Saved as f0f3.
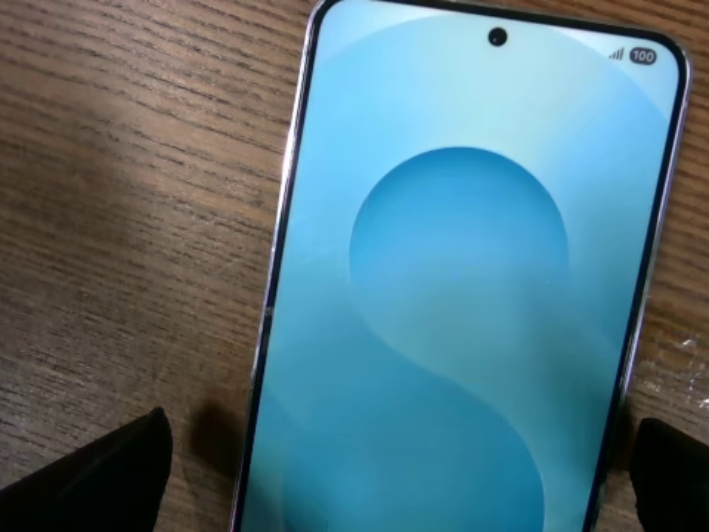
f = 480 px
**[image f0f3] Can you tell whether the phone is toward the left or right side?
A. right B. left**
A

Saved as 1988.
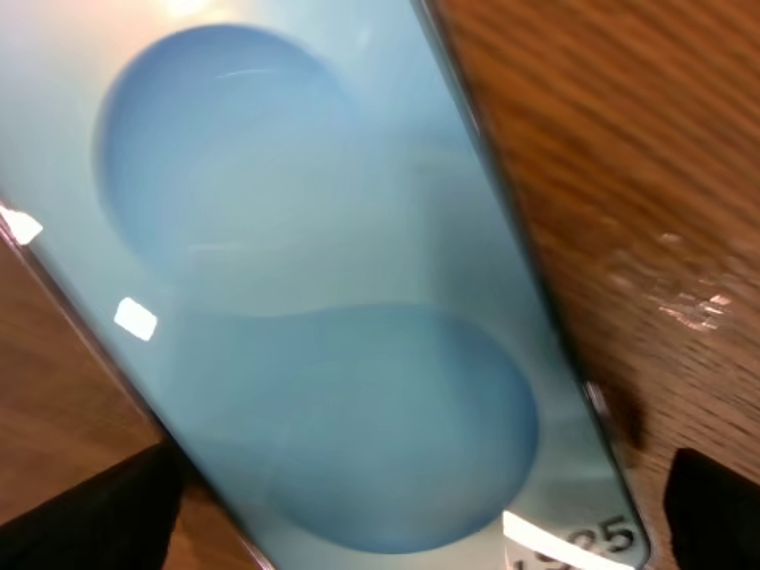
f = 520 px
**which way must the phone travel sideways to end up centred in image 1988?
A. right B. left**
A

